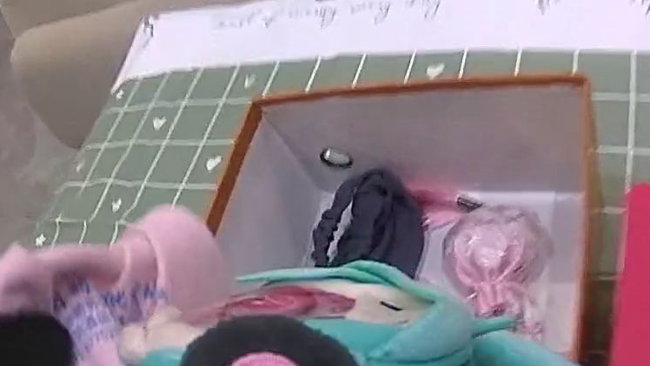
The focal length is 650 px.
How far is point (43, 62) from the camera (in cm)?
95.3
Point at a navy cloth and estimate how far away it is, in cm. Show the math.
Position in the image: (384, 229)
Opposite edges: (323, 214), (422, 226)
Span in pixels = √((422 - 323)² + (226 - 214)²) = 100 px
Physical span ≈ 6.8 cm
Distance = focal length × physical span / span in pixels = 650 × 6.8 / 100 = 44.2 cm
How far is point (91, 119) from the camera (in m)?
1.007
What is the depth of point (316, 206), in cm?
49.1
